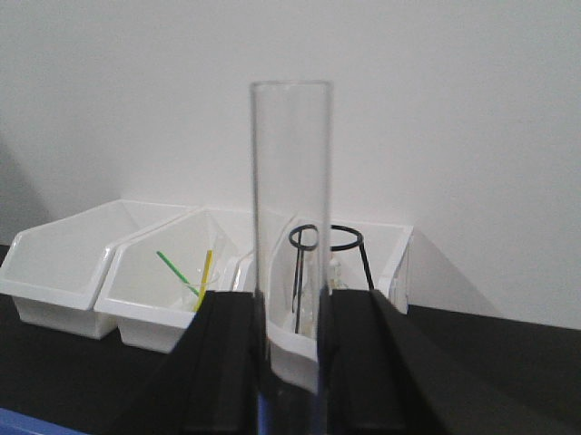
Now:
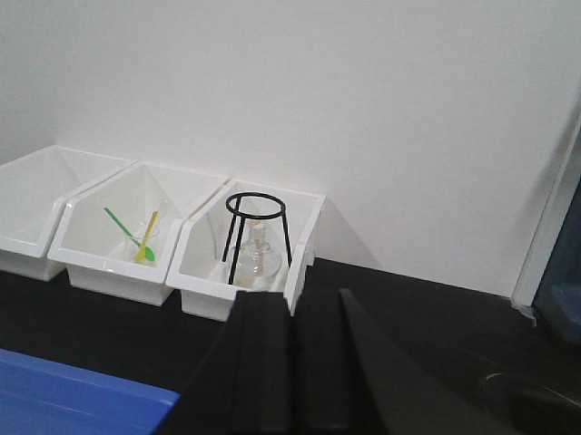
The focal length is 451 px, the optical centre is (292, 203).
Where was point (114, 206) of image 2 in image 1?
[170, 251]
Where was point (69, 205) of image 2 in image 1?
[119, 250]
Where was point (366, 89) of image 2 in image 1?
[450, 89]
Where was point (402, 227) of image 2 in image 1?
[520, 258]
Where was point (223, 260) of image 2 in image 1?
[293, 310]
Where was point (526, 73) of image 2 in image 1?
out of view
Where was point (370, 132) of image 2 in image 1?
[462, 141]
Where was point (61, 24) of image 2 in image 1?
[120, 74]
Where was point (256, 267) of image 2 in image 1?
hidden
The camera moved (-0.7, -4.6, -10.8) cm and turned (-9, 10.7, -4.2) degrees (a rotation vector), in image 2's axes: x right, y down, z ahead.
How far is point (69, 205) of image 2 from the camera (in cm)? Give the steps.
Match in image 1: (119, 250)
Lens distortion: small
Without the rotation = (119, 250) rotated by (9, -10.7, 4.2) degrees = (13, 163)
Parallax in x = 13 - 69 = -56 px
Pixels from centre = 13 - 292 = -279 px
Depth = (focal length * move right - pixels from centre * move ahead) / parallax = (451 * (-0.7) - (-279) * (-10.8)) / (-56) = (-315.7 - 3013.2) / (-56) = -3328.9 / (-56) = 59.4 cm
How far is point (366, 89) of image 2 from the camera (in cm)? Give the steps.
Match in image 1: (450, 89)
Lens distortion: small
Without the rotation = (450, 89) rotated by (9, -10.7, 4.2) degrees = (376, 27)
Parallax in y = 27 - 89 = -62 px
Pixels from centre = 27 - 203 = -176 px
Depth = (focal length * move down - pixels from centre * move ahead) / parallax = (451 * (-4.6) - (-176) * (-10.8)) / (-62) = (-2074.6 - 1900.8) / (-62) = -3975.4 / (-62) = 64.1 cm
